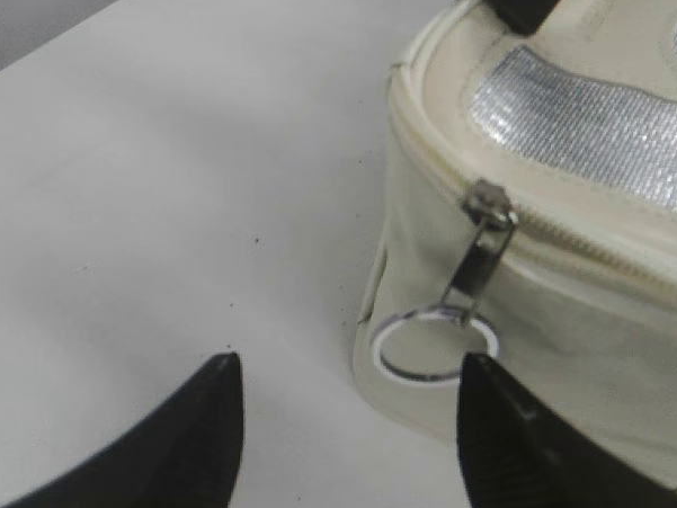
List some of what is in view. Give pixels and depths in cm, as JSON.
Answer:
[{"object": "zipper", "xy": [563, 241], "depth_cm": 10.0}]

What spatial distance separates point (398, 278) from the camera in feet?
0.457

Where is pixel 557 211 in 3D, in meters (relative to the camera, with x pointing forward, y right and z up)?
(0.102, 0.040, 0.008)

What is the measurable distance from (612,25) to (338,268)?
14.8cm

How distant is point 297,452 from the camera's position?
0.692 feet

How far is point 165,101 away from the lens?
1.037 ft

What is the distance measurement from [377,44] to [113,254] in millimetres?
213

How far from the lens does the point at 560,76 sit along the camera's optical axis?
135 millimetres

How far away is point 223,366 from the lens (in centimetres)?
10.7

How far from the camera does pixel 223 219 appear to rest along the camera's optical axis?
0.891 feet

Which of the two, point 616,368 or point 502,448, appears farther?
point 616,368

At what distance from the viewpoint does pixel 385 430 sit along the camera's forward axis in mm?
217

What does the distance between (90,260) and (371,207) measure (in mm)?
135

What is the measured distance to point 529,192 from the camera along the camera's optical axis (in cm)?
10.7

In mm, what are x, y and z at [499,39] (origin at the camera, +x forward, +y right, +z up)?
(139, 40, 54)

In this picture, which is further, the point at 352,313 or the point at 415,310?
the point at 352,313

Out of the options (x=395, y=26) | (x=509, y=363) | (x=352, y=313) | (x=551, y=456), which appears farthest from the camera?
(x=395, y=26)

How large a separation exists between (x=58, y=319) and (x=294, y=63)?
0.202 meters
